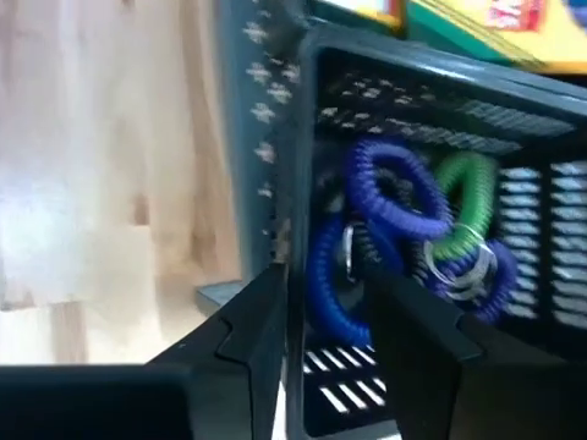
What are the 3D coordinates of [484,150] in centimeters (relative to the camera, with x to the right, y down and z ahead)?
(9.1, -3.3, 18.8)

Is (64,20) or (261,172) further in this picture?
(64,20)

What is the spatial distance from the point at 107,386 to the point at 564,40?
19.2 centimetres

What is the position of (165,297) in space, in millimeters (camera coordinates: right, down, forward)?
(-87, 53, 272)

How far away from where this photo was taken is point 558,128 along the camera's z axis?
0.169 metres

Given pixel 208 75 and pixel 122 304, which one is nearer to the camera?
pixel 122 304

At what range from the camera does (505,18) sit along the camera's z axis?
0.151 m

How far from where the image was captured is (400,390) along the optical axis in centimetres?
8.3

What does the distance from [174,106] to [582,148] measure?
9.40 inches

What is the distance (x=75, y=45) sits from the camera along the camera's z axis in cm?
25.1

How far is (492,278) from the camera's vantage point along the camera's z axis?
18.3cm

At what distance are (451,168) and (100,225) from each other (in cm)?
21.1

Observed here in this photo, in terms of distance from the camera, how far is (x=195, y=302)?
28.0 centimetres

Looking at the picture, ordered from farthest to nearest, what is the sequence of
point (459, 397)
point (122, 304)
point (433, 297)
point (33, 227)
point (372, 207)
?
point (122, 304)
point (33, 227)
point (372, 207)
point (433, 297)
point (459, 397)

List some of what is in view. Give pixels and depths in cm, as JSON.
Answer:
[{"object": "black basket", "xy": [574, 183], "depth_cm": 17.8}]

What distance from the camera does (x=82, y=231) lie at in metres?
0.251

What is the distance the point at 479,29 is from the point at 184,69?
0.655ft

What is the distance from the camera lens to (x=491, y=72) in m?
0.139
